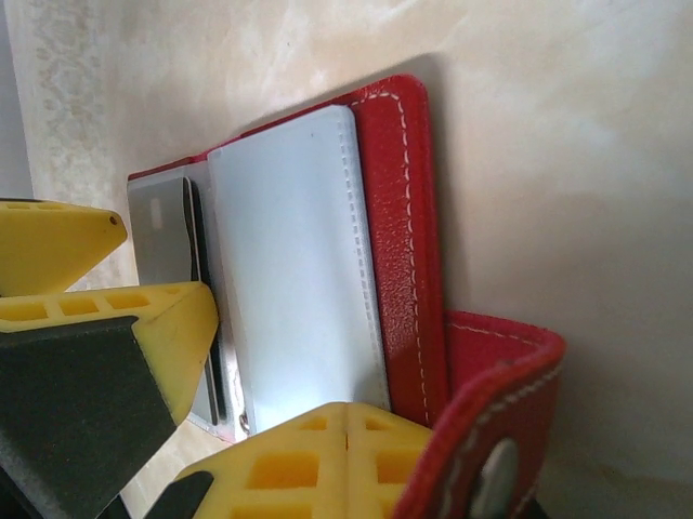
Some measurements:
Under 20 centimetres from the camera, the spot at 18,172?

No

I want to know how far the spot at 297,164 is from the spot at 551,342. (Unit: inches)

2.3

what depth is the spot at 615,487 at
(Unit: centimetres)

6.0

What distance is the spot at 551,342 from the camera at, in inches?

2.4

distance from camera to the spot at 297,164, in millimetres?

89

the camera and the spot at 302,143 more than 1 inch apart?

Yes

